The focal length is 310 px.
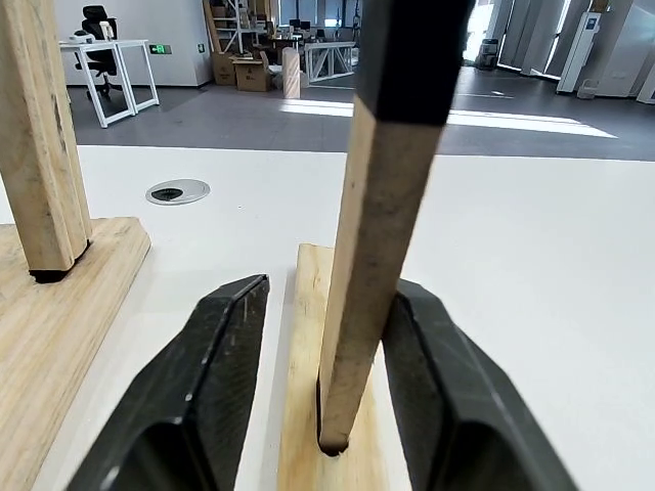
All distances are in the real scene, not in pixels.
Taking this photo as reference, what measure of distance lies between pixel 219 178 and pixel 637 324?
1.171ft

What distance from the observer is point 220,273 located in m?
0.210

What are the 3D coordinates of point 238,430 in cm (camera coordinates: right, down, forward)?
(-2.0, 3.8, 7.2)

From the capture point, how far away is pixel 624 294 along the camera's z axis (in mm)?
202

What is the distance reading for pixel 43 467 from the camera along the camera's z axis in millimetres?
114

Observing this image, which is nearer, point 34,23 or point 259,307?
point 259,307

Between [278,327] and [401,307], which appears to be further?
[278,327]

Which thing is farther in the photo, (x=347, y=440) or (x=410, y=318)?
(x=347, y=440)

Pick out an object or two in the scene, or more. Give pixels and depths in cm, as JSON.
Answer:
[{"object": "round metal grommet", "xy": [178, 191], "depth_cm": 30.7}, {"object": "short crossbar", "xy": [363, 236], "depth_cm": 6.1}]

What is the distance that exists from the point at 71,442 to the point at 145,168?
30.9 cm

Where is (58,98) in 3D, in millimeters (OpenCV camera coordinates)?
(-125, -79, 145)

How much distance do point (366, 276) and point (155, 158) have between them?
0.397m

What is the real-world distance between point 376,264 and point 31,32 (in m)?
0.168

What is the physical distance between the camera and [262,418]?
0.131 m

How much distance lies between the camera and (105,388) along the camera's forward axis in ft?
0.469

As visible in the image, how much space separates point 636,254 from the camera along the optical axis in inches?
9.36

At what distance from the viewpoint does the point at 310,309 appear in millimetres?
167

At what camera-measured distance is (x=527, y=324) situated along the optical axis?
0.180 m
